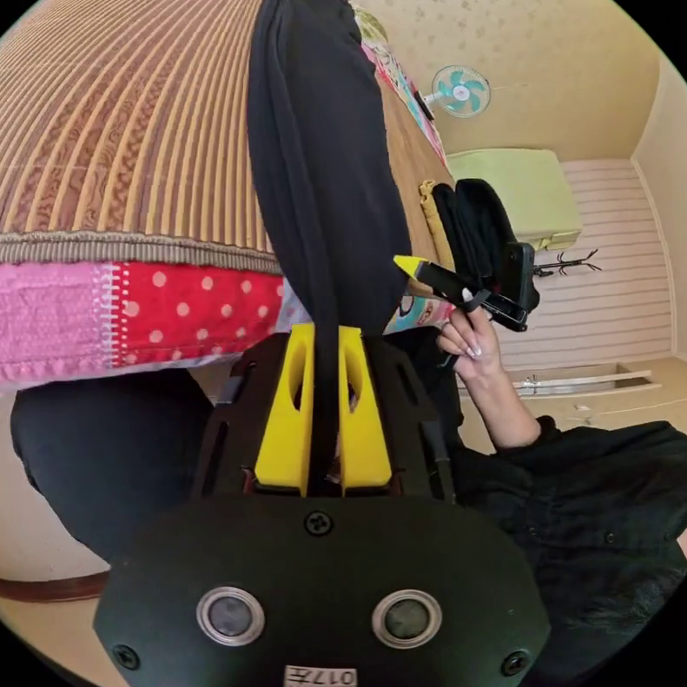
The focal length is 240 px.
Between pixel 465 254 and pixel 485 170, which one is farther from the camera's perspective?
pixel 485 170

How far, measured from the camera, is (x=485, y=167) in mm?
1524

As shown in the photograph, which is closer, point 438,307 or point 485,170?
point 438,307

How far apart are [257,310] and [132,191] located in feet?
0.390

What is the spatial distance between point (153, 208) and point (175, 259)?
0.118 ft

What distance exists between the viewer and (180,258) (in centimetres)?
11.6

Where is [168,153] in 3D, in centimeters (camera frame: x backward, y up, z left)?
(-10.3, 12.3, 11.2)

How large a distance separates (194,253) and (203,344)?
0.203 ft

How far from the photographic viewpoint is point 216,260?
5.35 inches

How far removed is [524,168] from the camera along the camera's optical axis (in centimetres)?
140.0

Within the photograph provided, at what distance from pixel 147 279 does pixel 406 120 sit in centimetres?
98.9

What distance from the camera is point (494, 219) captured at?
556 millimetres

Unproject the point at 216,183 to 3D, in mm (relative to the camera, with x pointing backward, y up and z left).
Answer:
(-133, 110, 87)

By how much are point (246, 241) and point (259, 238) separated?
13mm

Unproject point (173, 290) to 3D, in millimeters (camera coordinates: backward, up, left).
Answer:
(-119, 30, 99)

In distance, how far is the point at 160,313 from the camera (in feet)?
0.382

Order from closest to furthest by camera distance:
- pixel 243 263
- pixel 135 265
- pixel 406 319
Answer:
pixel 135 265 < pixel 243 263 < pixel 406 319

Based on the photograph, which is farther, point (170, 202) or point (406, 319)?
point (406, 319)

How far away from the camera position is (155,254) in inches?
4.12

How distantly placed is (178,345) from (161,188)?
0.100 metres

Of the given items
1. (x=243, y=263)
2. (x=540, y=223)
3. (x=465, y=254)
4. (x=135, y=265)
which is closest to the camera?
(x=135, y=265)

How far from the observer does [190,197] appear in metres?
0.119

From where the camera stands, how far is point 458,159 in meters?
1.589
